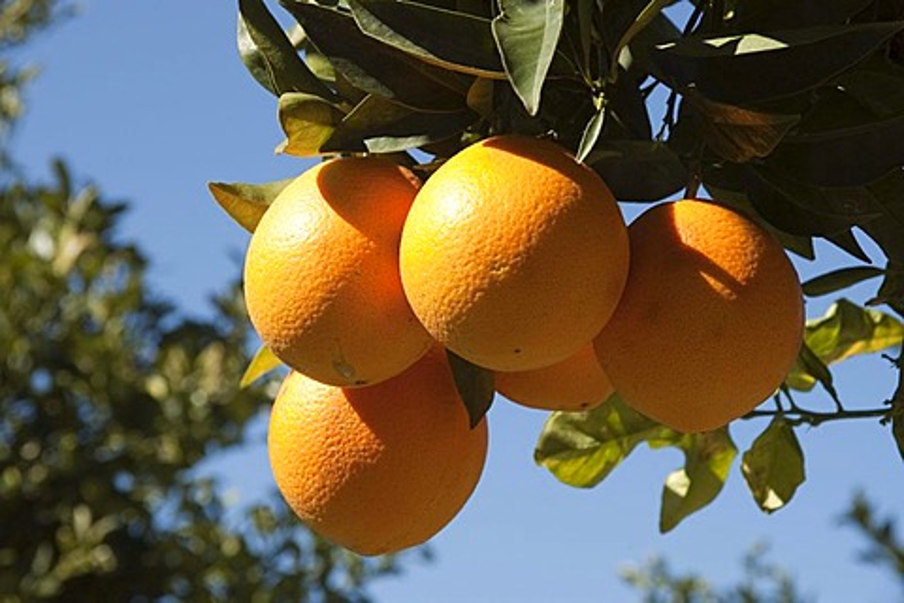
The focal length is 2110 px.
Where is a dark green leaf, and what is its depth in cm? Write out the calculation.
Position in the image: (394, 127)
Opposite edges: (322, 146), (475, 119)
Size in the image = √((475 − 322)² + (146 − 119)²) = 155 px
True size ≈ 5.5 cm
Depth = focal length × true size ÷ size in the image = 2110 × 5.5 ÷ 155 = 74.9 cm
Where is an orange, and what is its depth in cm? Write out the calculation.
Position in the image: (513, 253)
Opposite edges: (505, 370), (522, 136)
Size in the image = √((522 − 505)² + (370 − 136)²) = 235 px
True size ≈ 7.6 cm
Depth = focal length × true size ÷ size in the image = 2110 × 7.6 ÷ 235 = 68.2 cm
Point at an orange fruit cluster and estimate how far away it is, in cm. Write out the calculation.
Position in the image: (494, 309)
Opposite edges: (279, 355), (791, 268)
Size in the image = √((791 − 279)² + (355 − 268)²) = 519 px
True size ≈ 17.5 cm
Depth = focal length × true size ÷ size in the image = 2110 × 17.5 ÷ 519 = 71.1 cm
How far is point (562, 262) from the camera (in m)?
0.682
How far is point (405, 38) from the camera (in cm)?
70.5
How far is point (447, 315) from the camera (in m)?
0.683
